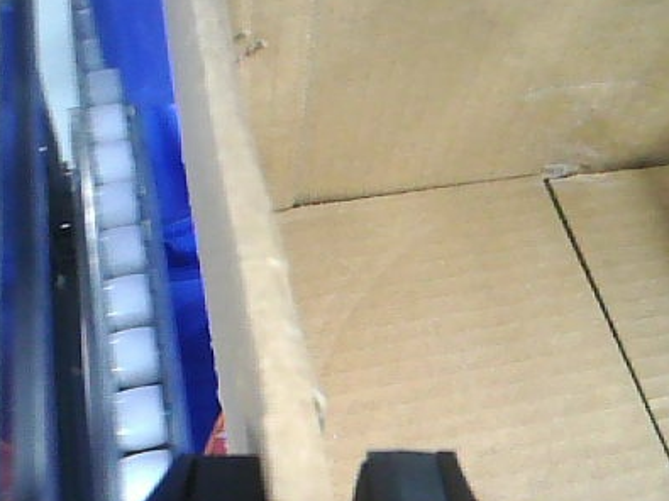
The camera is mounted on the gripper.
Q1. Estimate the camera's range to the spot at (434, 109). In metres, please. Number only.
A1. 0.317

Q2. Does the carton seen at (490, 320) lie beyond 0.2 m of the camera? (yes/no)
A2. Yes.

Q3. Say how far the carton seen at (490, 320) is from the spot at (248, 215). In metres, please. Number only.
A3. 0.239

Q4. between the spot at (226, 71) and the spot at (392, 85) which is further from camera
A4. spot at (392, 85)

